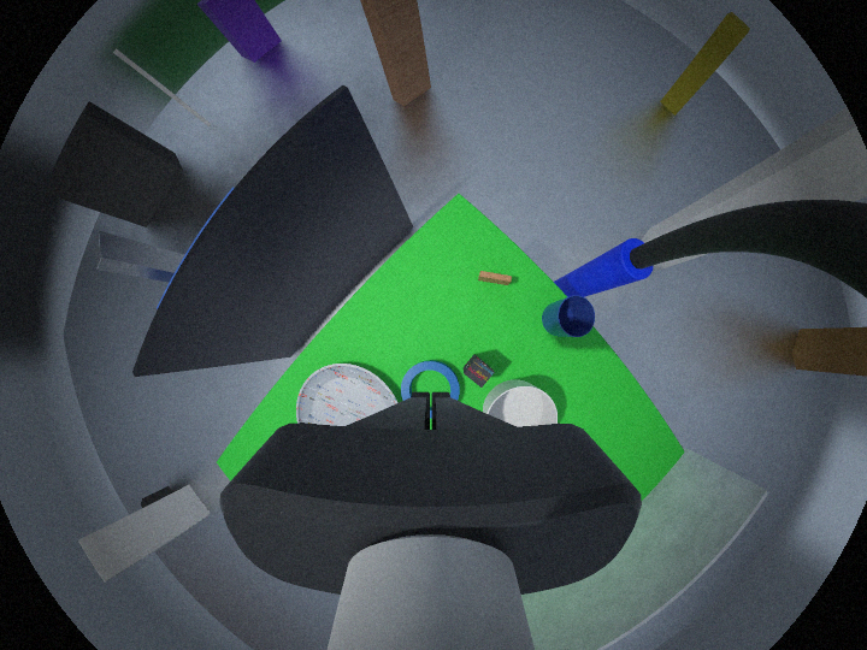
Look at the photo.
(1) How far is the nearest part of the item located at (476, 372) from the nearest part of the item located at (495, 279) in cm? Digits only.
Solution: 13.7
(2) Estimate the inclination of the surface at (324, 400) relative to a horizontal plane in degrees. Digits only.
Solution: 0
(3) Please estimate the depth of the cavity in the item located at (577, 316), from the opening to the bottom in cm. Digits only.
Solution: 9.4
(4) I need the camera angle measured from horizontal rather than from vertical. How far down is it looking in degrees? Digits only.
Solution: 85
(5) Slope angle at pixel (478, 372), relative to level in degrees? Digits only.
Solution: 0
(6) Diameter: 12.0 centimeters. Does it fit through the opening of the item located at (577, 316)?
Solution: No
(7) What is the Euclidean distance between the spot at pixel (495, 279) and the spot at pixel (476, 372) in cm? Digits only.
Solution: 16.9
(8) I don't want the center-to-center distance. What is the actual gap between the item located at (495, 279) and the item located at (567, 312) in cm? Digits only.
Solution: 8.5
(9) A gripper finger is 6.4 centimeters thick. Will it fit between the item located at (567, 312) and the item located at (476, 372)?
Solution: Yes
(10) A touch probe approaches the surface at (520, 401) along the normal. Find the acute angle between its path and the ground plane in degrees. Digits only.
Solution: 90
